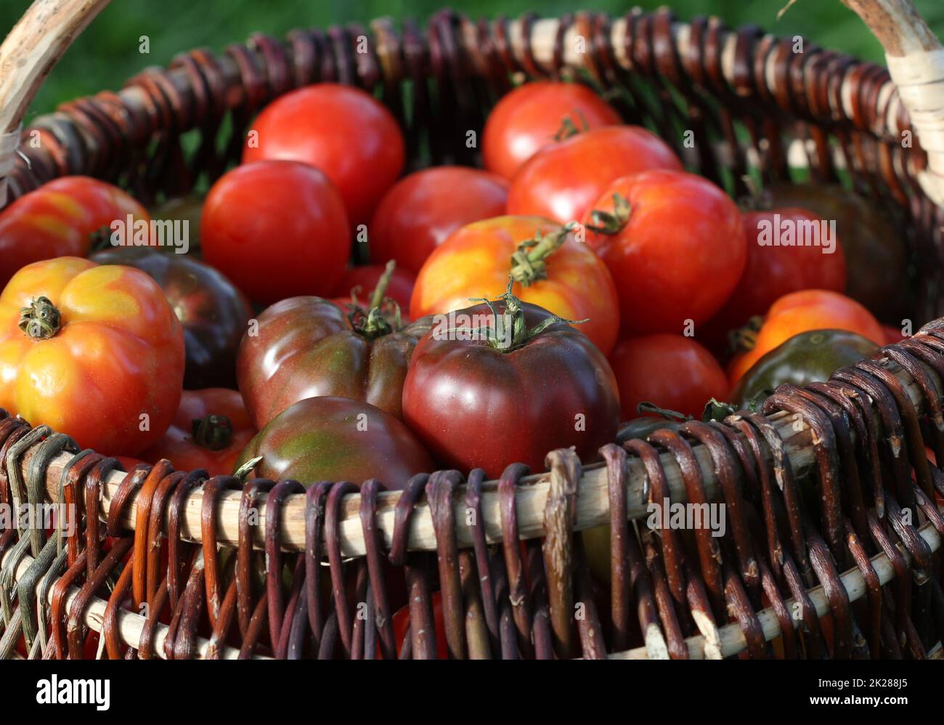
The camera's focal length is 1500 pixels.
- the heirloom tomato at <509, 388> - width: 3.0 in
- the heirloom tomato at <509, 388> range from camera: 20.4 in
- the heirloom tomato at <509, 388> to the tomato stem at <537, 255> straight line: 4.3 in
- the tomato stem at <537, 255> grip opening: 0.5 in
- the ribbed tomato at <531, 271> length estimate: 3.1 in
